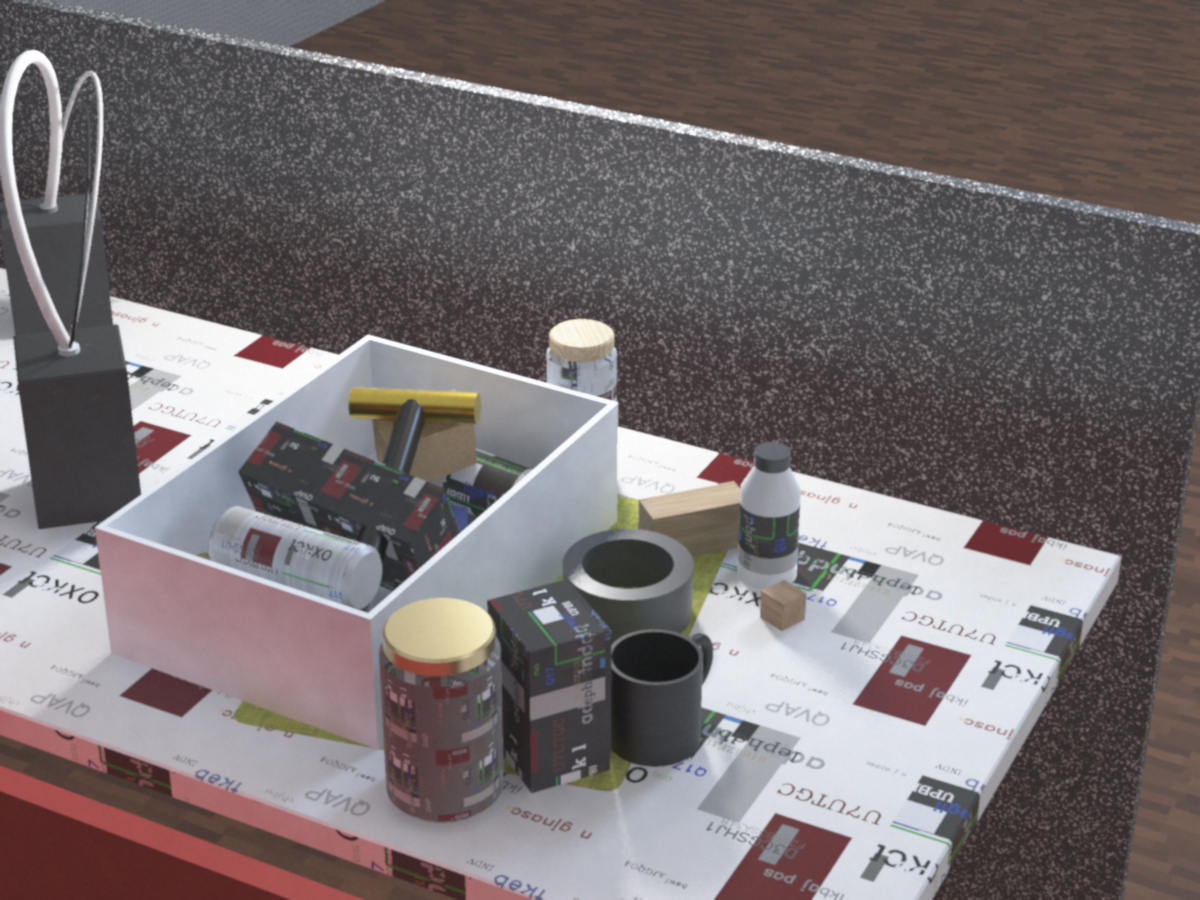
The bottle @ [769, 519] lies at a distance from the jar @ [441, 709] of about 41 cm.
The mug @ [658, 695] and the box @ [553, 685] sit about 9 cm from each other.
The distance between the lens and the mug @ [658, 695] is 168 cm.
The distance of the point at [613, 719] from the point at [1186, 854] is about 132 cm.
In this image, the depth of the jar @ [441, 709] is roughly 160 cm.
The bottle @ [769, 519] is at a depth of 189 cm.
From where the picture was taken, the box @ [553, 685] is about 165 cm away.
